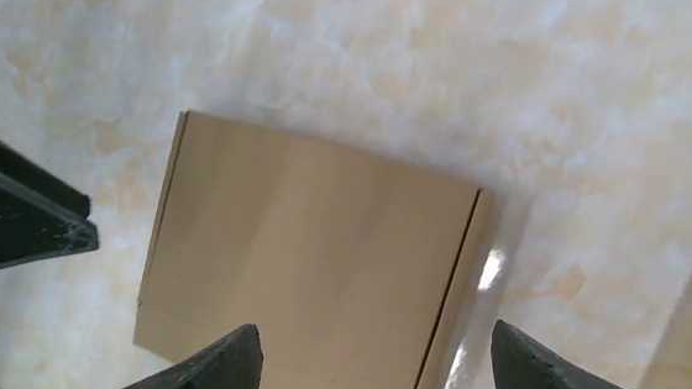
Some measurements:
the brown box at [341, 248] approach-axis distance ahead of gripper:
10.1 cm
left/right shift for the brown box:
left by 2.2 cm
